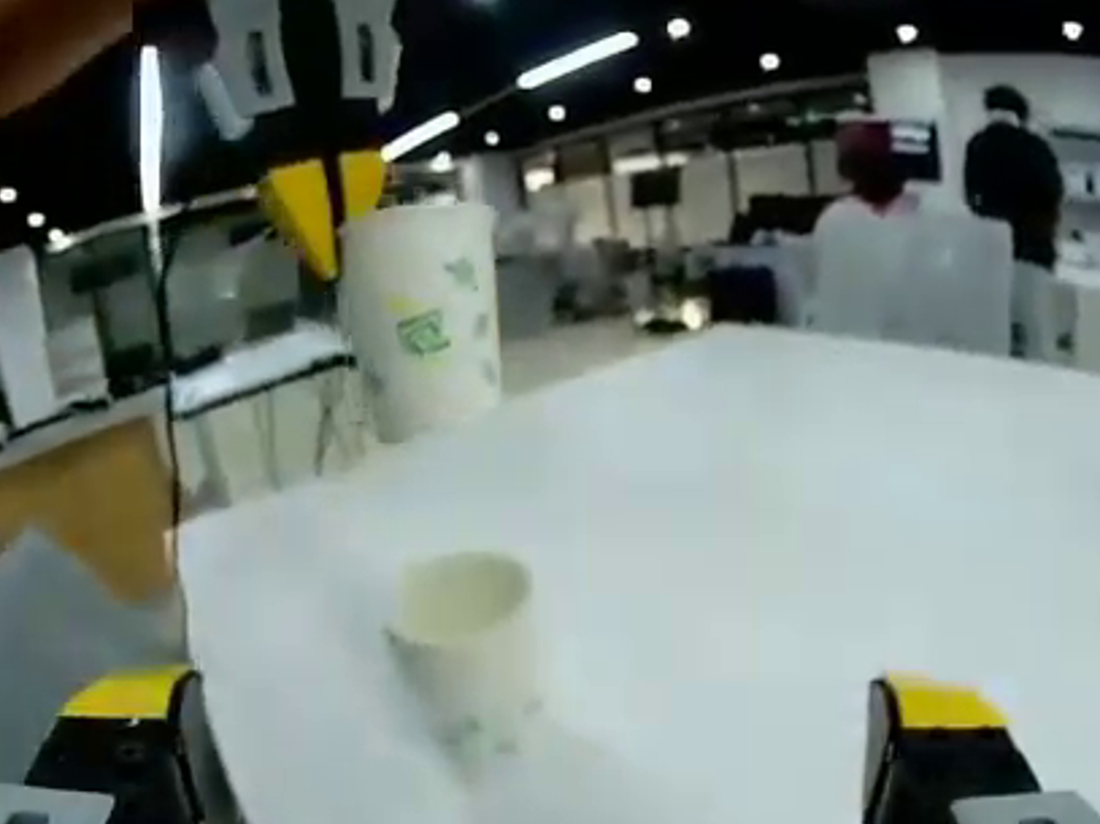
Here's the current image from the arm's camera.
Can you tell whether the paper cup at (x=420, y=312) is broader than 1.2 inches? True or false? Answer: True.
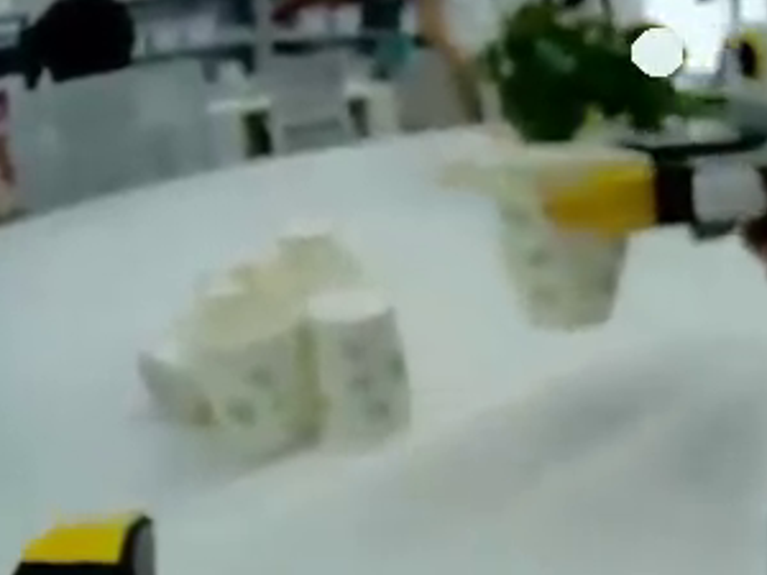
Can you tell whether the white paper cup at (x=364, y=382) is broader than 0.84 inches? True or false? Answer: True.
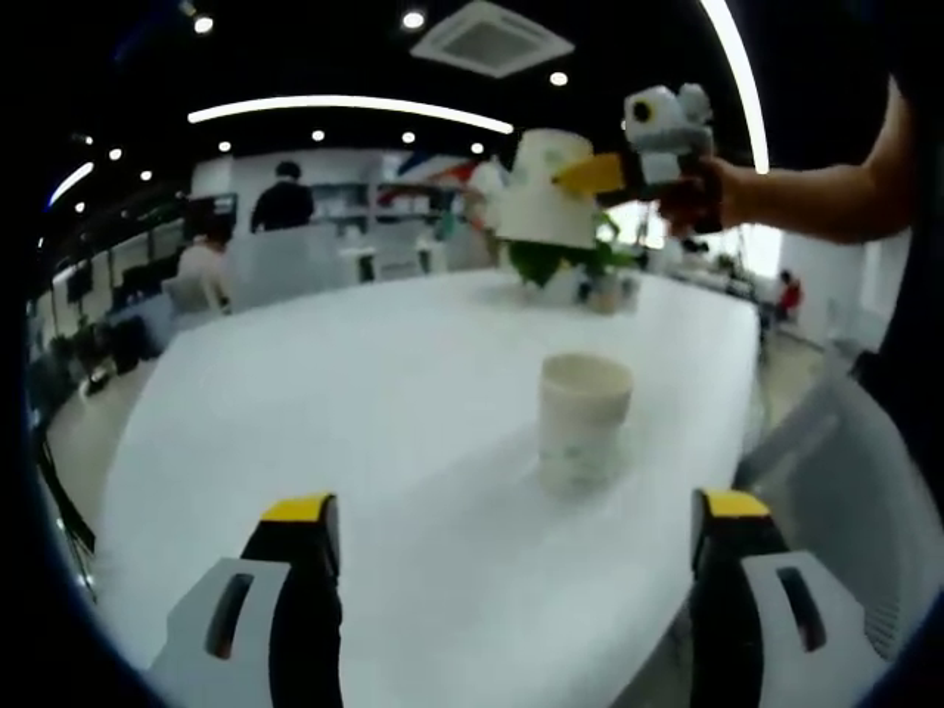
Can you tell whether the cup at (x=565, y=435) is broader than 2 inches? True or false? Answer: True.
